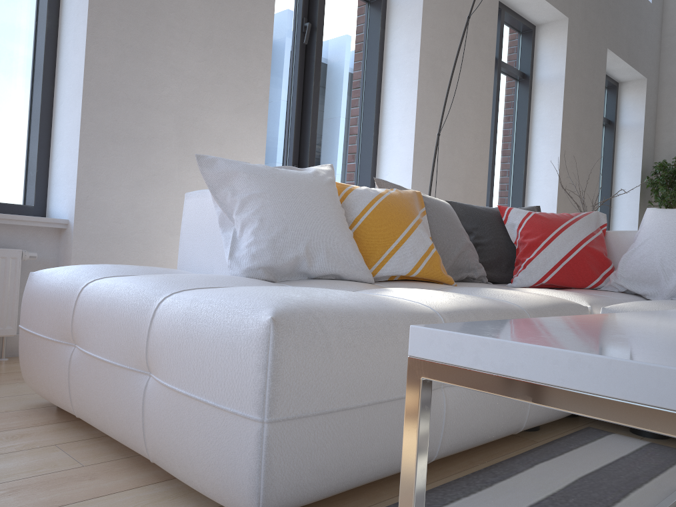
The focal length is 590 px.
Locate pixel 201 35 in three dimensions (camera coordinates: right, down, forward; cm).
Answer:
(-68, -108, 294)

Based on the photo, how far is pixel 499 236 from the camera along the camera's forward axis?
9.31 ft

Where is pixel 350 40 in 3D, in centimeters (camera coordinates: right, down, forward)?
(9, -156, 433)

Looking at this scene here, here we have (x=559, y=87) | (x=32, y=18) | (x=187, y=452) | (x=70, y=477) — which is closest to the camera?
(x=187, y=452)

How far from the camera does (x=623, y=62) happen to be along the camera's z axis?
6938mm

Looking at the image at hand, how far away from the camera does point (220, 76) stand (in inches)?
119

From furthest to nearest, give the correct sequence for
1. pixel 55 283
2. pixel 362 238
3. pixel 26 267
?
1. pixel 26 267
2. pixel 362 238
3. pixel 55 283

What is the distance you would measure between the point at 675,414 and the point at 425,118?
3969mm

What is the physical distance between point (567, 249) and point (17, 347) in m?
2.42

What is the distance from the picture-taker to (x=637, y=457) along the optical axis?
64.3 inches

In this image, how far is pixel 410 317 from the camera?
127 centimetres

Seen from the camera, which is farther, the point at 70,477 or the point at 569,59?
the point at 569,59

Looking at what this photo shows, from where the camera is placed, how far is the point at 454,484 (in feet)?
4.42

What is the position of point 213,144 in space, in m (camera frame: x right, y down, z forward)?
(-0.64, -0.56, 3.01)

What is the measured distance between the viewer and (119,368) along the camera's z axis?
4.41 feet

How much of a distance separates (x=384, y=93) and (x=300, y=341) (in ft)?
12.0

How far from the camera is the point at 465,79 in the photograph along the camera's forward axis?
15.0ft

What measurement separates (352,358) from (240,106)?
2.30 metres

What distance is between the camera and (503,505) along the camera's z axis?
1244mm

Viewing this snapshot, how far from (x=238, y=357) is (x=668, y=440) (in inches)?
60.4

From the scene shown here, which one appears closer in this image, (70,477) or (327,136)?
(70,477)

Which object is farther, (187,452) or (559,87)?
(559,87)

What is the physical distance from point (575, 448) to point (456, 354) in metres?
1.31
